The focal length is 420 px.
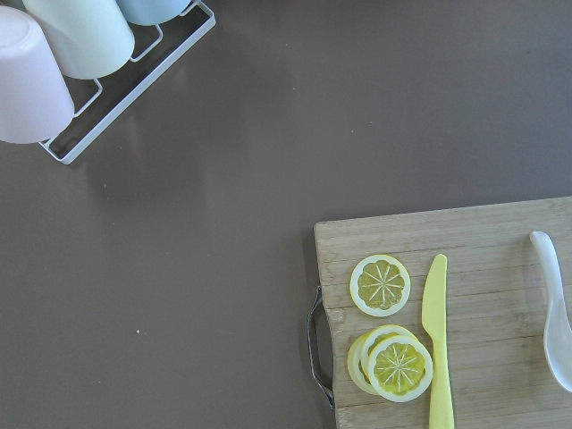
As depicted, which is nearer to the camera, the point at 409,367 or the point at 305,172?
the point at 409,367

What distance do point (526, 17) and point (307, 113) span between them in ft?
0.90

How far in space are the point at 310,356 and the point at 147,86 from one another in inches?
12.99

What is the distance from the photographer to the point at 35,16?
314 mm

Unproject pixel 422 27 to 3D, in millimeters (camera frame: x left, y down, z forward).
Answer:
(-152, -212, 463)

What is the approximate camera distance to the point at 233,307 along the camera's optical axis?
413 mm

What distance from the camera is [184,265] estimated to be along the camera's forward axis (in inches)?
16.51

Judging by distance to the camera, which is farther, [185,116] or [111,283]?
[185,116]

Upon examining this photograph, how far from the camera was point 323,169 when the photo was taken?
43.6 centimetres

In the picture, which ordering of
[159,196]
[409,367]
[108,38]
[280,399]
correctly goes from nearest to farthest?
[108,38]
[409,367]
[280,399]
[159,196]

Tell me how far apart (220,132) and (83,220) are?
0.17m

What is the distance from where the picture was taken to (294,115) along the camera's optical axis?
44.6 cm

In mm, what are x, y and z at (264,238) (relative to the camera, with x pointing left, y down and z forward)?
(22, 22, 424)

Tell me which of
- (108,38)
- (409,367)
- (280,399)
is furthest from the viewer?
(280,399)

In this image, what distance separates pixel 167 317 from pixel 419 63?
1.241 feet

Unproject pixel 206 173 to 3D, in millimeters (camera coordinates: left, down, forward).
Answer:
(84, -45, 435)

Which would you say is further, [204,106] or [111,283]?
[204,106]

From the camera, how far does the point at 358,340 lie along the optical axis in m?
0.39

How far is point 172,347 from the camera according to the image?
0.41 meters

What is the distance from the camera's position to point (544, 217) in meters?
0.41

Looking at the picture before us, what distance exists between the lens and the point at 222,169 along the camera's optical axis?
1.430ft

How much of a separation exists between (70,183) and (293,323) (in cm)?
27.2

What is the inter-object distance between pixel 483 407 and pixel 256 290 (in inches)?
9.38
